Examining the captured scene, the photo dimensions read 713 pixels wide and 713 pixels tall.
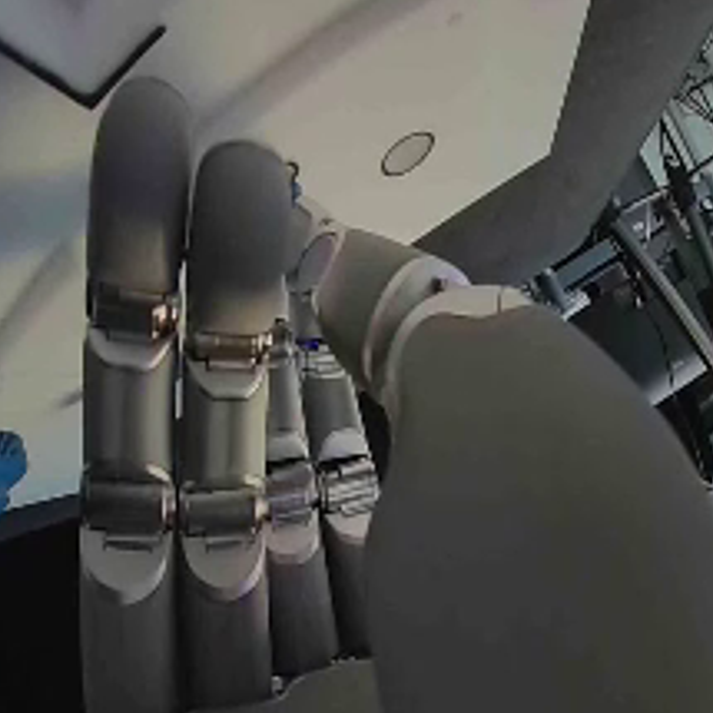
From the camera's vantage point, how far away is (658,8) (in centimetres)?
15.3

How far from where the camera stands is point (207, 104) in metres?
0.104

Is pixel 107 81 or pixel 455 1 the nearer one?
pixel 107 81

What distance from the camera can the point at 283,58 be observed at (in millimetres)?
102

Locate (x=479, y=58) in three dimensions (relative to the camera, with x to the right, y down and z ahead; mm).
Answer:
(40, -82, 135)

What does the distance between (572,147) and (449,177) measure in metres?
0.120

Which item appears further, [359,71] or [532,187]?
[532,187]

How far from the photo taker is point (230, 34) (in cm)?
8.9

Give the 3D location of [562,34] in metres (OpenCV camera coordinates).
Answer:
(0.076, -0.102, 0.144)

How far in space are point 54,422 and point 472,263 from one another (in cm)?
33.2

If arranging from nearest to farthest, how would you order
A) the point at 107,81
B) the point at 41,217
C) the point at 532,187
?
the point at 107,81 → the point at 41,217 → the point at 532,187

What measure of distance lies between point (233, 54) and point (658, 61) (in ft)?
0.783

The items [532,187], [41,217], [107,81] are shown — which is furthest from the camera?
[532,187]

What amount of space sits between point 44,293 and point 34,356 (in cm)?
3.5

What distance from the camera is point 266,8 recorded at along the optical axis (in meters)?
0.088

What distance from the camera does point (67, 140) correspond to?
0.289ft

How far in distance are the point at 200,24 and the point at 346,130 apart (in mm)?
59

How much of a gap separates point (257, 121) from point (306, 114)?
0.015 metres

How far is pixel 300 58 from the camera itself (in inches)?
4.06

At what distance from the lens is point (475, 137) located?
18.4 cm

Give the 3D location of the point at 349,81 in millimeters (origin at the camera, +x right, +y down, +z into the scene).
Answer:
(-3, -61, 115)

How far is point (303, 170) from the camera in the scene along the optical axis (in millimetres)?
141

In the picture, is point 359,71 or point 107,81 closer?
point 107,81
